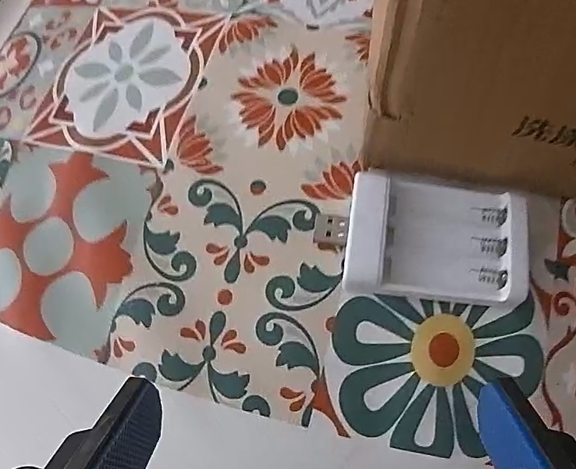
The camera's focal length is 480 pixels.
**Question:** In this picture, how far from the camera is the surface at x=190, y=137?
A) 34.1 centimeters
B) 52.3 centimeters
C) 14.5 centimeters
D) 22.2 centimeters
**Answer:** D

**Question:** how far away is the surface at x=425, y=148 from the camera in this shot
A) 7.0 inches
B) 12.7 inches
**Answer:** A

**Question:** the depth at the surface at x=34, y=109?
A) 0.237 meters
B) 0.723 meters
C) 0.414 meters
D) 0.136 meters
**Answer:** A

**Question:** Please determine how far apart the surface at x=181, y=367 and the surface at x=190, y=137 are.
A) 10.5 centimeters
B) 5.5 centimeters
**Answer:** A

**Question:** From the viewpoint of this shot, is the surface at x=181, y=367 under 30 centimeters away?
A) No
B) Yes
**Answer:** B

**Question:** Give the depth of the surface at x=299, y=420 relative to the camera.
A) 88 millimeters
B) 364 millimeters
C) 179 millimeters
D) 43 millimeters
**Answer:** C

